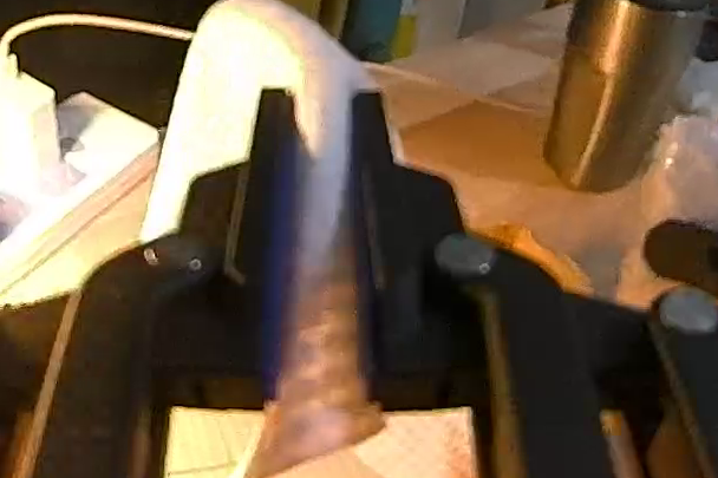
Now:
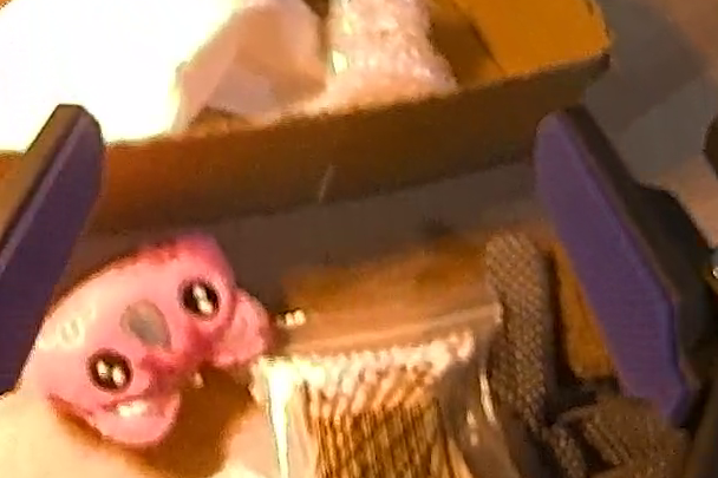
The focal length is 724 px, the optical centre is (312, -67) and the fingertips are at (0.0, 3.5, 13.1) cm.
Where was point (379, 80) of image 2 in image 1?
[438, 437]
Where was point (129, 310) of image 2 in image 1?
out of view
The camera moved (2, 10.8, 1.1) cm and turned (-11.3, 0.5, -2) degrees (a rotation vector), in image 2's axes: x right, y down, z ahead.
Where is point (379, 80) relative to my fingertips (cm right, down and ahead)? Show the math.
In image 1: (438, 437)
Lens distortion: too large to triangulate
Estimated depth ≈ 28.1 cm
Right of the camera = (x - centre x) × depth / focal length = (379 - 312) × 28.1 / 724 = 2.6 cm
Down from the camera = (y - centre y) × depth / focal length = (80 - (-67)) × 28.1 / 724 = 5.7 cm
Offset = (right, down, depth) - fingertips = (2.6, 5.7, 28.1) - (0.0, 3.5, 13.1) = (2.6, 2.2, 15.0) cm
Between the fingers? no
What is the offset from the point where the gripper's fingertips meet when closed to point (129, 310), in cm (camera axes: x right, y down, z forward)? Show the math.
In image 1: out of view, so can't triangulate
Estimated depth ≈ 18.4 cm
Right of the camera ≈ -5.3 cm
Down from the camera ≈ 10.9 cm
Offset = (right, down, depth) - fingertips = (-5.3, 10.9, 18.4) - (0.0, 3.5, 13.1) = (-5.3, 7.4, 5.3) cm
Between the fingers? no
